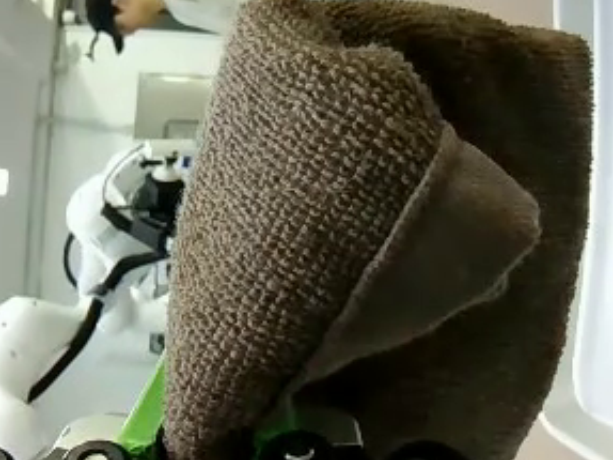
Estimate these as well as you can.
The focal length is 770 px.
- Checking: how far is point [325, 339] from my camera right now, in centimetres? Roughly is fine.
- It's 11 cm away.
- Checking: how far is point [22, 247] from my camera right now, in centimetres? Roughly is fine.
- It's 558 cm away.
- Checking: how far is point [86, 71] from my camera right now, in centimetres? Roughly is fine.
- It's 602 cm away.
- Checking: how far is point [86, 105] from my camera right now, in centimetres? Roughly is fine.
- It's 605 cm away.
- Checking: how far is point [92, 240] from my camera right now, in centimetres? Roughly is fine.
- It's 114 cm away.
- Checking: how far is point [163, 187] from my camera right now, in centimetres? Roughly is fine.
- It's 112 cm away.
